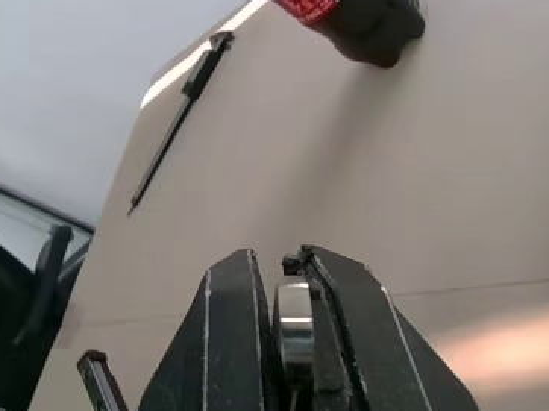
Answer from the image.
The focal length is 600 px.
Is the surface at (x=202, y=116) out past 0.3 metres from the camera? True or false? True.
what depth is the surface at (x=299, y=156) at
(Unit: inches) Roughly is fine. 18 inches from the camera.
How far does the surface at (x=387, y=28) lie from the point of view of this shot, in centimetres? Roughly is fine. Close to 38 centimetres.
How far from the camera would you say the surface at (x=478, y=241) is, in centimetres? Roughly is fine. I'd say 29 centimetres.
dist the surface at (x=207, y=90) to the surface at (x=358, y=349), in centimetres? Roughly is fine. Close to 63 centimetres.
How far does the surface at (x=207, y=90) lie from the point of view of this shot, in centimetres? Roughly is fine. 68 centimetres, roughly.
